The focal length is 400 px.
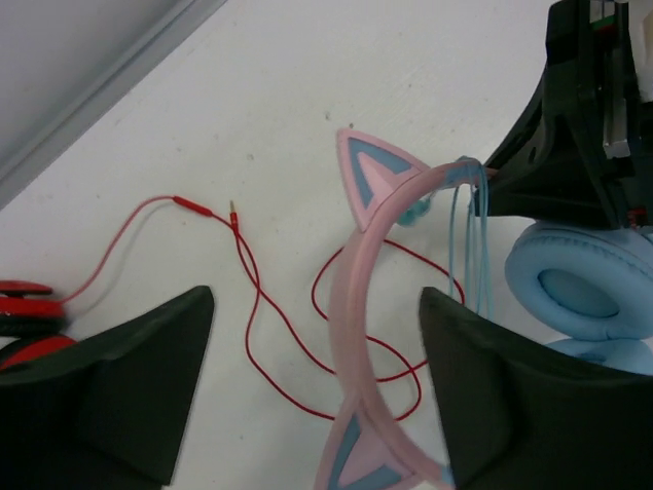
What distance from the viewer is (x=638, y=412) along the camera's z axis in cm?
4.8

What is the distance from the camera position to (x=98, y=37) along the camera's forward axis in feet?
1.513

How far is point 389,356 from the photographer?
37.1cm

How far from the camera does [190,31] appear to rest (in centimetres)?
45.9

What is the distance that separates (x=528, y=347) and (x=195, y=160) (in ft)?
1.323

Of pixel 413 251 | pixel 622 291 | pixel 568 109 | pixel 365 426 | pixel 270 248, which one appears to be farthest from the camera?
pixel 270 248

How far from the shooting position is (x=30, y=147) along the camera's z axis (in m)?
0.488

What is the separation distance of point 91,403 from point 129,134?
43.7 centimetres

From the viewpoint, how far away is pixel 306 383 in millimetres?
381

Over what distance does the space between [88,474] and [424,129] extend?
1.239ft

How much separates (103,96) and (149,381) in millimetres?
481

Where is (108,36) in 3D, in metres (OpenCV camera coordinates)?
(-0.253, -0.242, 0.467)

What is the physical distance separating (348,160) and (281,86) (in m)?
0.267

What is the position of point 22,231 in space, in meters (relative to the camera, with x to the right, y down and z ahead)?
(-0.346, -0.015, 0.455)

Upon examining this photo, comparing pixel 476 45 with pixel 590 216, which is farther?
pixel 476 45

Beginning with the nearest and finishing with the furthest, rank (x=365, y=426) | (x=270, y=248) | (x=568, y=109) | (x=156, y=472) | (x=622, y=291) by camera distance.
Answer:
(x=156, y=472) → (x=568, y=109) → (x=365, y=426) → (x=622, y=291) → (x=270, y=248)

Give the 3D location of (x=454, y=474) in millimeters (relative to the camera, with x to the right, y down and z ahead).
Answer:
(36, 65, 111)

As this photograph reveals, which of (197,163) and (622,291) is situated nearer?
(622,291)

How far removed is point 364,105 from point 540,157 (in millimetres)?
255

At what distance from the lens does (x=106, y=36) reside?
466mm

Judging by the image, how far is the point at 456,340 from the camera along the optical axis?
0.353 ft

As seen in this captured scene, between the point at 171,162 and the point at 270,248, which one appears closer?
the point at 270,248

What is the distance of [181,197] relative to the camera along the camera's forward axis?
414 millimetres
